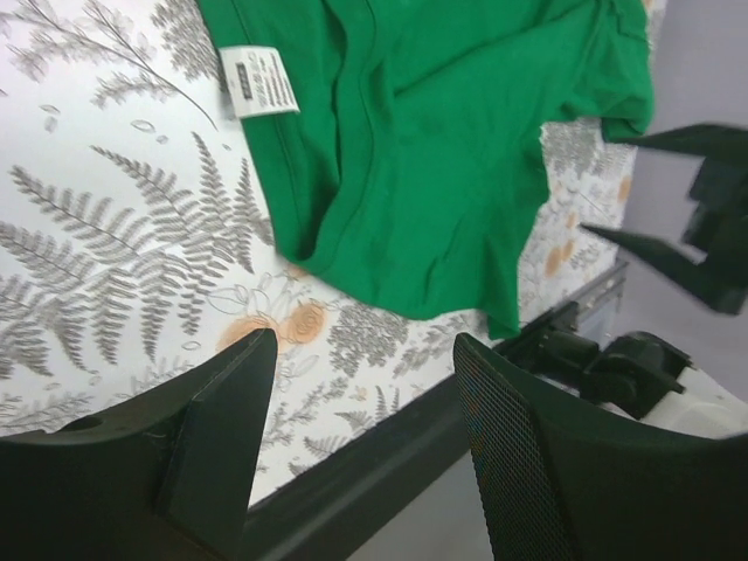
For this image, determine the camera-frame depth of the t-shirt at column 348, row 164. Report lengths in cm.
I'd estimate 25.4 centimetres.
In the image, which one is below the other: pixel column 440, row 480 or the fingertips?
In the image, pixel column 440, row 480 is below the fingertips.
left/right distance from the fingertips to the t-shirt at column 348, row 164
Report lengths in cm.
Estimate: 0.8 centimetres left.
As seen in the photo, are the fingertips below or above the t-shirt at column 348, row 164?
The fingertips appear below the t-shirt at column 348, row 164 in the photo.
